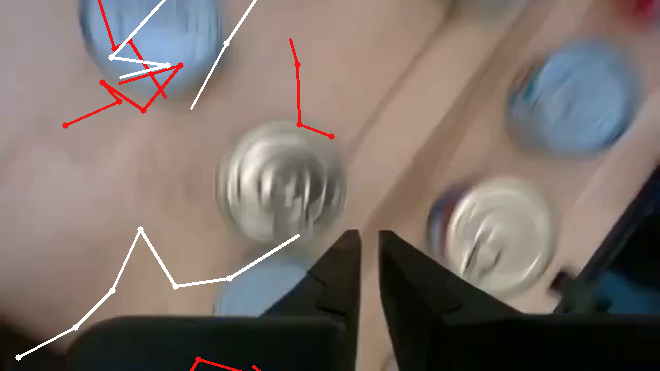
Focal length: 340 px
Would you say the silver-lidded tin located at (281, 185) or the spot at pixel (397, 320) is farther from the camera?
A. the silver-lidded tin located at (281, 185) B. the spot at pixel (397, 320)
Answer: A.
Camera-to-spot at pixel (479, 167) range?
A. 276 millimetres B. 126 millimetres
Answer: A.
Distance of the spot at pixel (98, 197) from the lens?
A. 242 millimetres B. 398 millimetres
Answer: A.
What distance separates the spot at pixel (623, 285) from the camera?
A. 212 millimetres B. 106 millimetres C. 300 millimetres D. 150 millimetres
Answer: C.
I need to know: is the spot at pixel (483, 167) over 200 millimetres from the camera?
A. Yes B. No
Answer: A.
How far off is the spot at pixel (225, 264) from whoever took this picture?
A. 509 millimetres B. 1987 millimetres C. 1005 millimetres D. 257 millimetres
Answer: D.
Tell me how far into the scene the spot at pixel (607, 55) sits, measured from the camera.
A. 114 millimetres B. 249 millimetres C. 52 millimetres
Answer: B.
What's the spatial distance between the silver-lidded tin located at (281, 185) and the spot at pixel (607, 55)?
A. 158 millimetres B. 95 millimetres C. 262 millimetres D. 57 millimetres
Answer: C.
